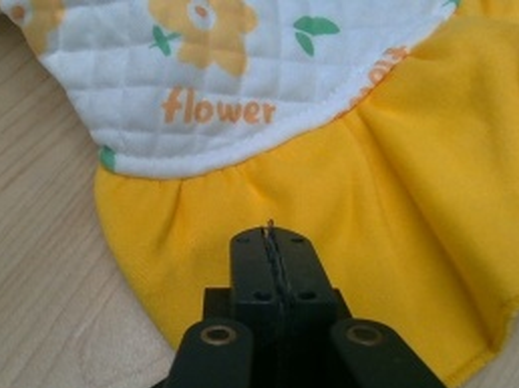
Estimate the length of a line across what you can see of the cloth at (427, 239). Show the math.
True span ~ 7.4 cm
Opposite edges: (364, 92), (481, 364)
Apparent span = sqrt((481 - 364)**2 + (364 - 92)**2) = 296 px
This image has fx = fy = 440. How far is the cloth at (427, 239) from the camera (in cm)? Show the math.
Distance = focal length * true span / apparent span = 440 * 7.4 / 296 = 11.0 cm
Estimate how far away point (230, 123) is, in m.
0.109
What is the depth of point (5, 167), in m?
0.129
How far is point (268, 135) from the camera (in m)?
0.112
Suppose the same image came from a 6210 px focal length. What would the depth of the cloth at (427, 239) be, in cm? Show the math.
Distance = focal length * true span / apparent span = 6210 * 7.4 / 296 = 155.2 cm
